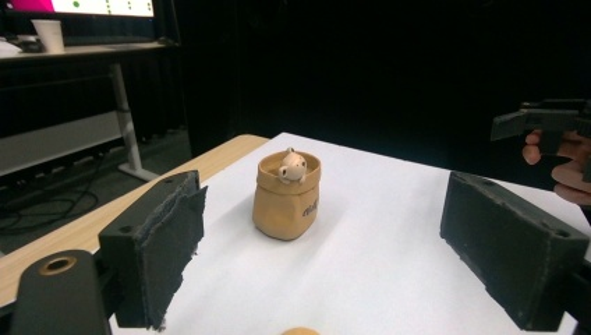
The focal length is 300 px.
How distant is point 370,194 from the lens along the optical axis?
438 millimetres

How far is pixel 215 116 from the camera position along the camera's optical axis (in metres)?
1.595

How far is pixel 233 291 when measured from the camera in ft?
0.918

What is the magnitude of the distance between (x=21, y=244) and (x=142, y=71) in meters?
1.211

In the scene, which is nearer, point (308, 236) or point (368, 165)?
point (308, 236)

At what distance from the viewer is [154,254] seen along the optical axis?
6.4 centimetres

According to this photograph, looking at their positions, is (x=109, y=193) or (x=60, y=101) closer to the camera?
(x=60, y=101)

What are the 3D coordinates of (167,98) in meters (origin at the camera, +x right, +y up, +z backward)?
(-0.957, 0.519, -2.260)

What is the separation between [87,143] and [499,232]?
1881 millimetres

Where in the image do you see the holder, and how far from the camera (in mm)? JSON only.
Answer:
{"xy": [287, 196], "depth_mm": 320}

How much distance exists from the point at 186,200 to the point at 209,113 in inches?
62.61

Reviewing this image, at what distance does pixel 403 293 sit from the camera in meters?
0.286

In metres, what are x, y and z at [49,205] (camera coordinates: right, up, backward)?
(-1.241, -0.192, -1.512)

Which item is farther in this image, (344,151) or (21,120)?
(21,120)

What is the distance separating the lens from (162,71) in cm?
214.0

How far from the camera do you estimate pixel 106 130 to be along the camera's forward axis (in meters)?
1.628

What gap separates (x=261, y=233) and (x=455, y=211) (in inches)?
11.42

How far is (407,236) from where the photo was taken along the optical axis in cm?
35.9
